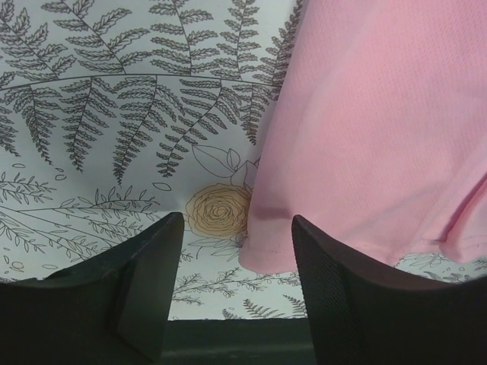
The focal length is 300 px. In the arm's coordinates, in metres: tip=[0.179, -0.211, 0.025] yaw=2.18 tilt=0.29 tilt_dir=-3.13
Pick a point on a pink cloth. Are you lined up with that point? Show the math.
Pink cloth: at (374, 153)
Where the gripper would land: (230, 203)
Error right in the image ~ 0.074 m
Error up in the image ~ 0.027 m
Image right, in the arm's axes = (cos(yaw), sin(yaw)) = (cos(2.18), sin(2.18)) = (-0.572, 0.820)
Image up, in the arm's axes = (-sin(yaw), cos(yaw)) = (-0.820, -0.572)
Move = error right * image right + error up * image up = 0.074 * (-0.572, 0.820) + 0.027 * (-0.820, -0.572) = (-0.064, 0.045) m
New position = tip + move = (0.179, -0.211) + (-0.064, 0.045) = (0.115, -0.166) m
Length of the move = sqrt((-0.064)**2 + 0.045**2) = 0.078 m
Lined up (within 0.02 m)? 0.078 >= 0.02, so no
